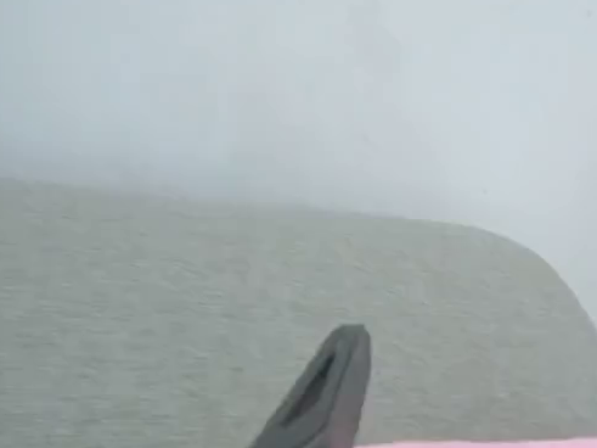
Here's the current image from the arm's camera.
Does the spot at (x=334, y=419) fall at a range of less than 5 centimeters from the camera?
nope
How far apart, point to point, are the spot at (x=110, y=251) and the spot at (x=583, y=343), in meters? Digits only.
0.292
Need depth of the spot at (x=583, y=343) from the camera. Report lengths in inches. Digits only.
14.3
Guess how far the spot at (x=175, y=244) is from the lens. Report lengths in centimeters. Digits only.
40.0
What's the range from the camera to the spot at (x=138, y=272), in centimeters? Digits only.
37.0
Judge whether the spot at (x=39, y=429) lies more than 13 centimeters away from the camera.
yep
